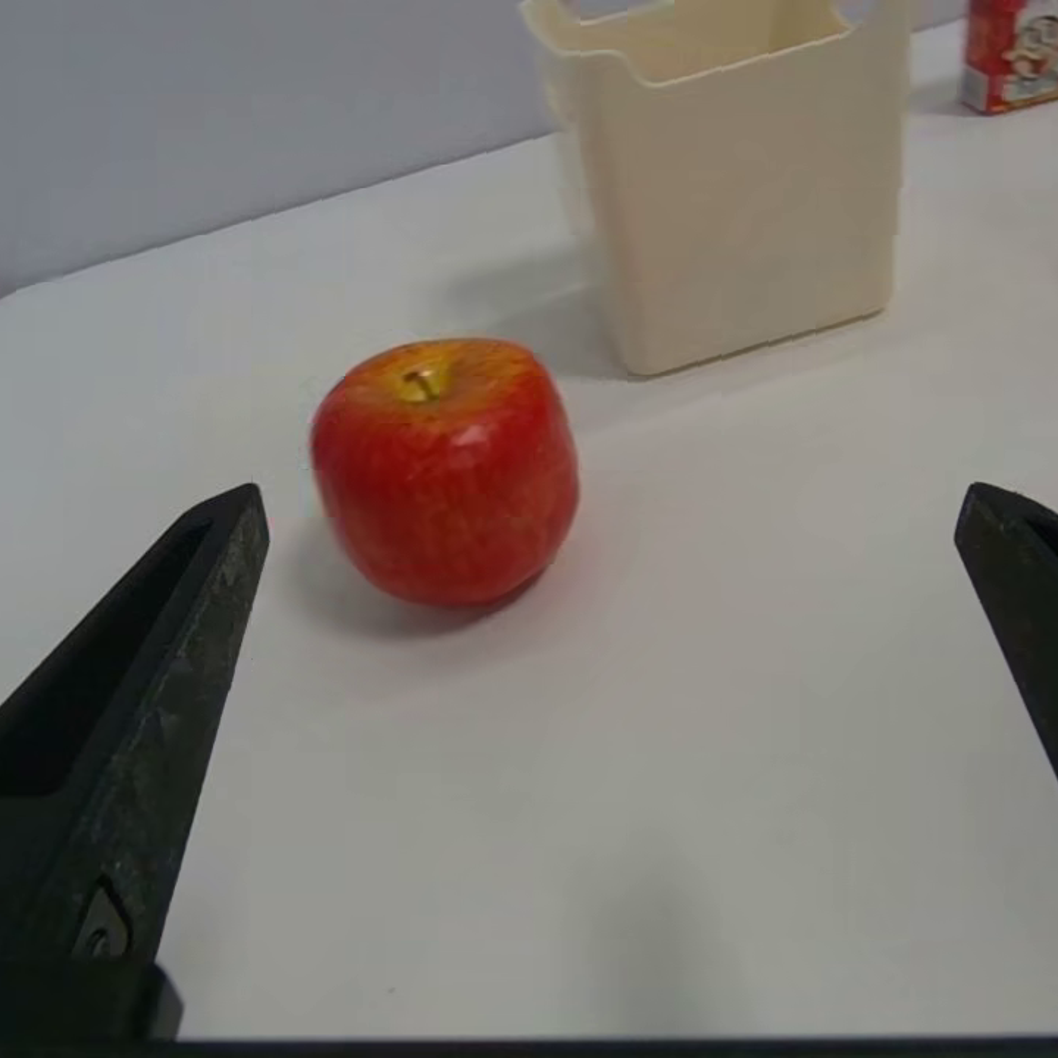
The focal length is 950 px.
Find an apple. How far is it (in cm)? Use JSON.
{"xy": [445, 465], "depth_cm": 24.3}
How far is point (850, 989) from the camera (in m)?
0.185
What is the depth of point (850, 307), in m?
0.357
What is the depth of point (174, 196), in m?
0.579
